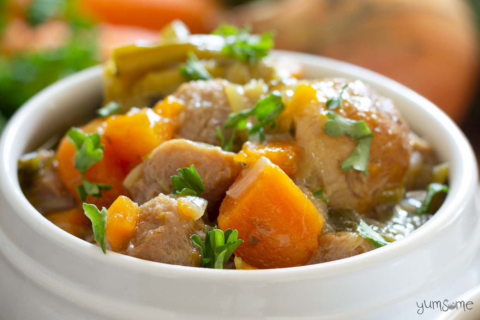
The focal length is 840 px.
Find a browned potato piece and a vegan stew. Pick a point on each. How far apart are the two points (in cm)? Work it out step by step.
Browned potato piece: at (342, 146), depth ≈ 21.7 cm
Vegan stew: at (234, 159), depth ≈ 21.2 cm
Difference across the image ≈ 2.8 cm
Depth difference = 21.7 − 21.2 = 0.5 cm
Distance = √(difference across the image² + depth difference²) = √(2.8² + 0.5²) = 2.8 cm
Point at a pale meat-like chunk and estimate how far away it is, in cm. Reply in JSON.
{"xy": [183, 157], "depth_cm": 21.4}
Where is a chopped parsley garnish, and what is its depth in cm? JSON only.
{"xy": [87, 160], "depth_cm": 22.6}
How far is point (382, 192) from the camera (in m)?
0.227
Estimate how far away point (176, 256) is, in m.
0.196
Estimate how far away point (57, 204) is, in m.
0.238
